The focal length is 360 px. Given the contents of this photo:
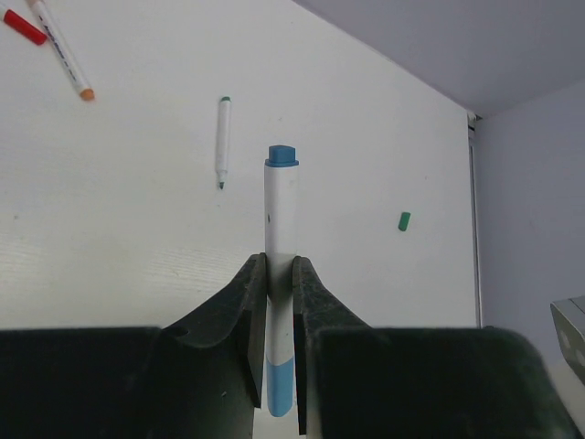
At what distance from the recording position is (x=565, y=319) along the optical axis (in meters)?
0.196

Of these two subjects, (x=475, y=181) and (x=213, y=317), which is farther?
(x=475, y=181)

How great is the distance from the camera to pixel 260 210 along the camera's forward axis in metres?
0.431

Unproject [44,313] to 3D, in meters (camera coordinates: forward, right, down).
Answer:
(0.298, -0.212, 0.075)

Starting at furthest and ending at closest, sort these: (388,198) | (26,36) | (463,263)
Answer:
(463,263), (388,198), (26,36)

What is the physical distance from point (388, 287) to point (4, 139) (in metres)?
0.484

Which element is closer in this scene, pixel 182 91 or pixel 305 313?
pixel 305 313

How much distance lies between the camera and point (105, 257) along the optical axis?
330 millimetres

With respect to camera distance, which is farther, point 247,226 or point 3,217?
point 247,226

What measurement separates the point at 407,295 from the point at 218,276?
313 millimetres

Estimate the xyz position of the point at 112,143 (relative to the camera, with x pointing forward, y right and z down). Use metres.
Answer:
(0.348, -0.179, -0.080)

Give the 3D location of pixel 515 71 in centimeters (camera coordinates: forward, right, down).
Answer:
(63.4, 39.6, -27.4)

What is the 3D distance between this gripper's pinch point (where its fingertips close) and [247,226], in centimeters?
27.4

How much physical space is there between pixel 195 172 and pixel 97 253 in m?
0.128

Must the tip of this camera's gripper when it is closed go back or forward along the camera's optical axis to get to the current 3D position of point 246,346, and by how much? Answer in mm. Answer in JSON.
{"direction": "back", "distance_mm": 69}

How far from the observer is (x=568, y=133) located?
0.648 m

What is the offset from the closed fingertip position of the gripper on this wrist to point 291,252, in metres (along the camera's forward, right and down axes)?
(-0.007, 0.004, -0.005)

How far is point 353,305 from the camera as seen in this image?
0.493 m

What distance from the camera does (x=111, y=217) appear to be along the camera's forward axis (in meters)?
0.338

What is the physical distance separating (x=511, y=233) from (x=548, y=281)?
11.0cm

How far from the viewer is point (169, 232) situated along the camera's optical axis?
36.7 cm

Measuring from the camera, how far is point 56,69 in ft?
1.079

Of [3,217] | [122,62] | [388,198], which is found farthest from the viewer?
[388,198]

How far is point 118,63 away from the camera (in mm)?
361

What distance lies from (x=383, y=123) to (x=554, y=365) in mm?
506

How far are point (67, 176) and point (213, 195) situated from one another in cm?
14.0

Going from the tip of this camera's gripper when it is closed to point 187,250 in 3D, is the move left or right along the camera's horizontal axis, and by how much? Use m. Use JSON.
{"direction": "left", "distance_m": 0.107}
